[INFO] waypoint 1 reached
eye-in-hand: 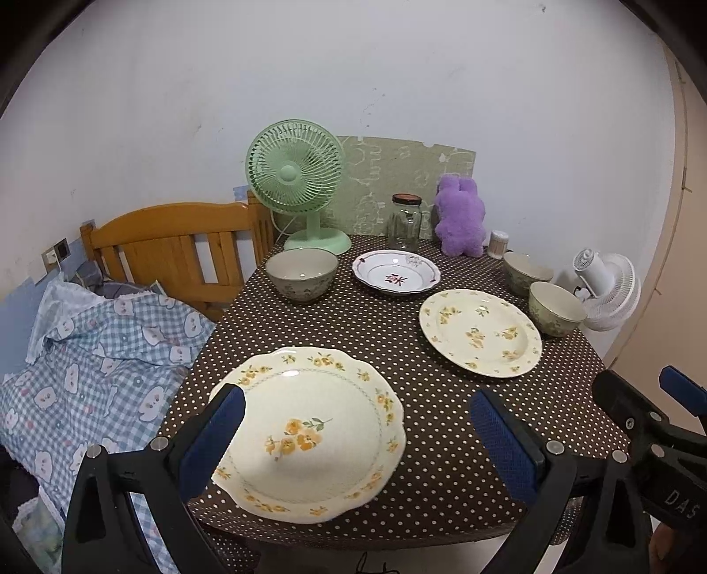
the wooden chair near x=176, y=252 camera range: 77 cm.
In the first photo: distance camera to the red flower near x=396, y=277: 55 cm.
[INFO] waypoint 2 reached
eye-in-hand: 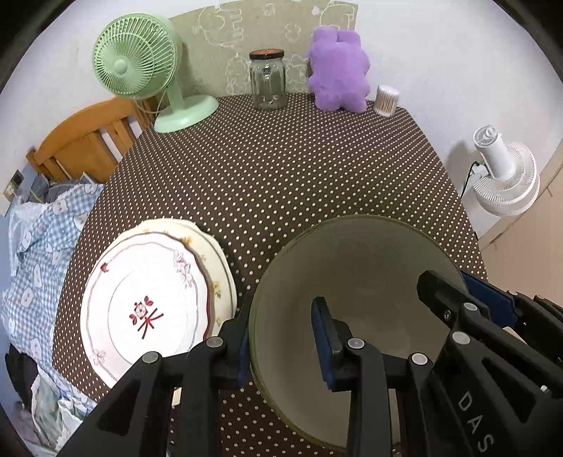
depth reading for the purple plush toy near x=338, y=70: 33 cm.
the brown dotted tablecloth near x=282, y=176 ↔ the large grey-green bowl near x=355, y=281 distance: 22 cm.
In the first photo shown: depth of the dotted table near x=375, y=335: 41 cm.
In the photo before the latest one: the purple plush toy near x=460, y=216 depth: 62 cm.
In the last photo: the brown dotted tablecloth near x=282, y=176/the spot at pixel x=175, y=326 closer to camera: The spot at pixel x=175, y=326.
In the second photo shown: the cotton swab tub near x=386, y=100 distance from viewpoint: 37 cm.
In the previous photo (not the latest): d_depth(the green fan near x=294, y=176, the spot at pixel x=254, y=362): 16 cm.
